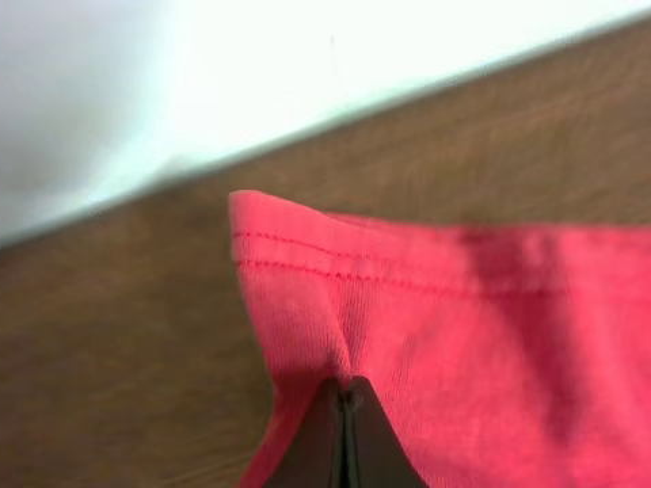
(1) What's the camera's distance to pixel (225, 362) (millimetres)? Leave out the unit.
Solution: 126
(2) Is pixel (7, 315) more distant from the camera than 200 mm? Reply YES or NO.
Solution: NO.
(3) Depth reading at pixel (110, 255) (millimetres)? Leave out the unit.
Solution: 139
